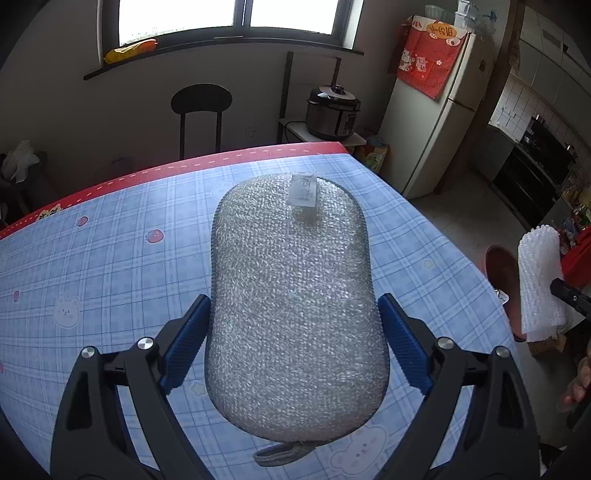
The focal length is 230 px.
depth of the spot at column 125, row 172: 97 centimeters
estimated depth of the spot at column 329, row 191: 13 centimeters
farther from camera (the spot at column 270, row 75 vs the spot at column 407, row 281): The spot at column 270, row 75
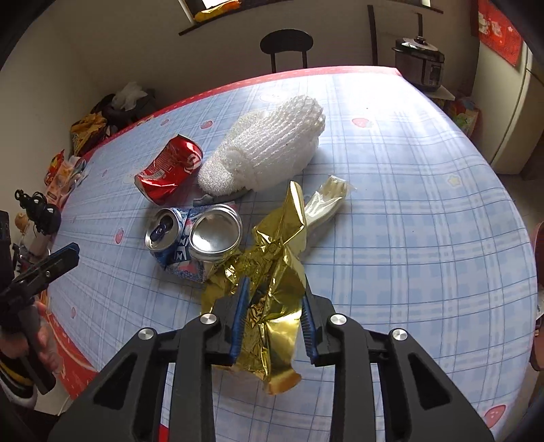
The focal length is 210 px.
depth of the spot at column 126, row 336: 19 centimeters
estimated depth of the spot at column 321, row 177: 22 centimeters
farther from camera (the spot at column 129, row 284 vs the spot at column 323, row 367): The spot at column 129, row 284
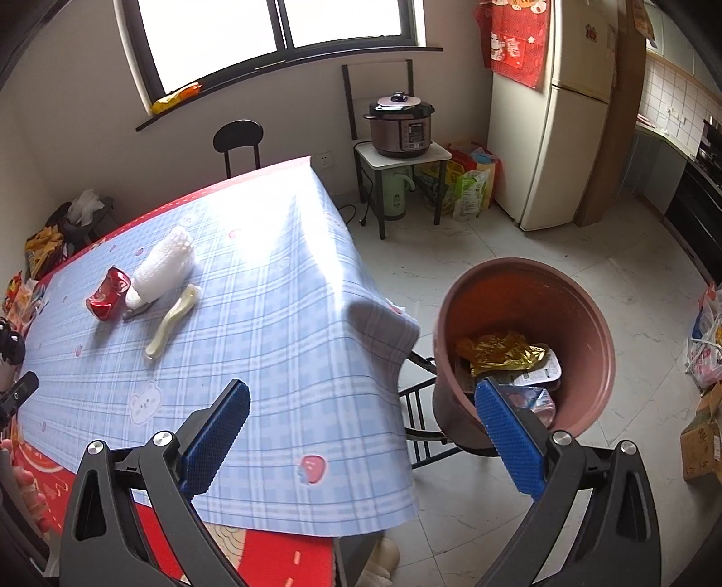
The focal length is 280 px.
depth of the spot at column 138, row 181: 105 centimeters
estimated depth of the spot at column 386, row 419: 21 centimeters
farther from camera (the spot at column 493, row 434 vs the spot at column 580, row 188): The spot at column 580, row 188
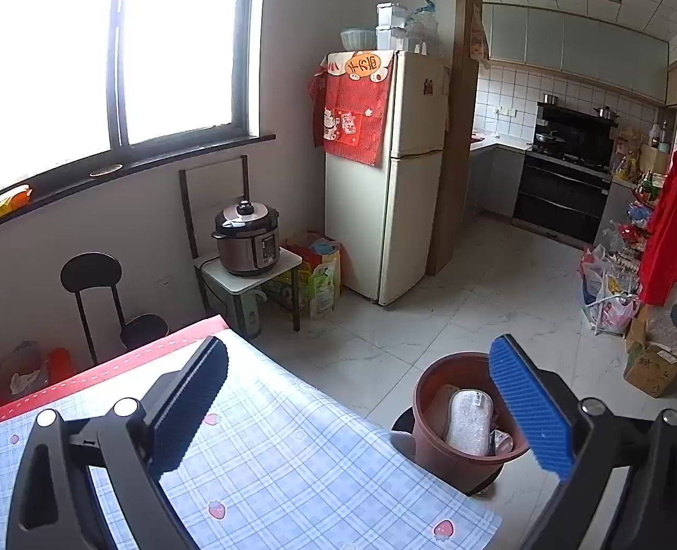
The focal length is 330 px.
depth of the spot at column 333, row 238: 192 centimeters
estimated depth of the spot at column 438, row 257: 211 centimeters
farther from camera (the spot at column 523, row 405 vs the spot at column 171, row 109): The spot at column 171, row 109
